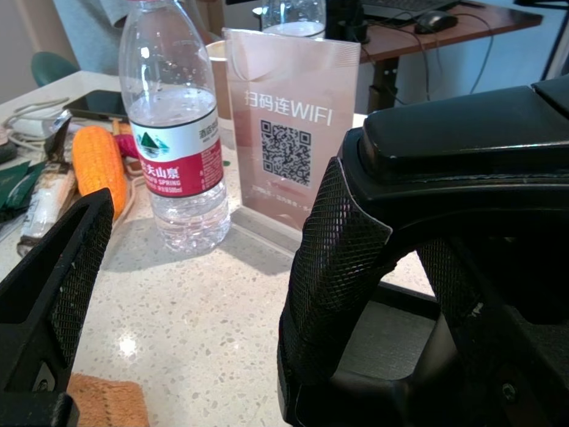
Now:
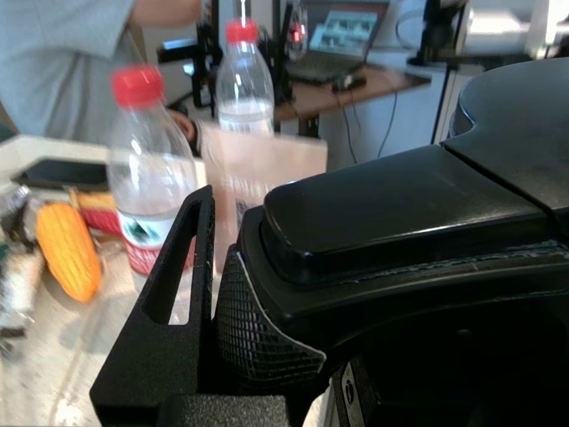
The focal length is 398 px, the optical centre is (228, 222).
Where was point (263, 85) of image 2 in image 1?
[314, 3]
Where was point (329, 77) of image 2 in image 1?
[413, 16]
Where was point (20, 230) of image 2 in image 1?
[59, 153]
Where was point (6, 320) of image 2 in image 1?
[29, 230]
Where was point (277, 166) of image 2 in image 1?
[301, 75]
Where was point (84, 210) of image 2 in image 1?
[121, 136]
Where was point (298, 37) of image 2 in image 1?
out of view
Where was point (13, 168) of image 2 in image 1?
[67, 99]
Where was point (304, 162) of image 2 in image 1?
[330, 69]
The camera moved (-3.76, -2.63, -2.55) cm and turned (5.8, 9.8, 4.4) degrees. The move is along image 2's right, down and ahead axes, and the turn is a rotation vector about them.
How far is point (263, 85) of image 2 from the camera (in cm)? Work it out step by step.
Match in image 1: (314, 3)
Lens distortion: small
Without the rotation = (314, 3) rotated by (-5.8, -9.8, -4.4) degrees = (228, 53)
Disparity in x = 228 - 263 = -35 px
Pixels from centre = 228 - 228 = 0 px
Depth = (focal length * move right - pixels from centre * move ahead) / disparity = (398 * (-3.76) - 0 * (-2.55)) / (-35) = (-1496.48 - 0) / (-35) = -1496.48 / (-35) = 42.8 cm
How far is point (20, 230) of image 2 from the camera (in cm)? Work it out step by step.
Match in image 1: (59, 153)
Lens distortion: small
Without the rotation = (59, 153) rotated by (-5.8, -9.8, -4.4) degrees = (-30, 206)
Disparity in x = -30 - 20 = -50 px
Pixels from centre = -30 - 228 = -258 px
Depth = (focal length * move right - pixels from centre * move ahead) / disparity = (398 * (-3.76) - (-258) * (-2.55)) / (-50) = (-1496.48 - 657.9) / (-50) = -2154.38 / (-50) = 43.1 cm
